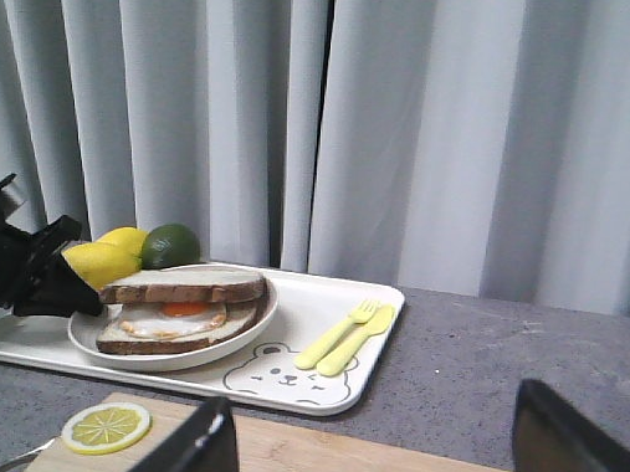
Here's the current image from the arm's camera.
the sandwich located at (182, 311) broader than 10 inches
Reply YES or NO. NO.
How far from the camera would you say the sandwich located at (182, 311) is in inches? About 23.4 inches from the camera.
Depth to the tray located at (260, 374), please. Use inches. Depth: 21.8 inches.
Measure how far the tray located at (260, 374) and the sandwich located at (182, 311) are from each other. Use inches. Straight line: 4.2 inches.
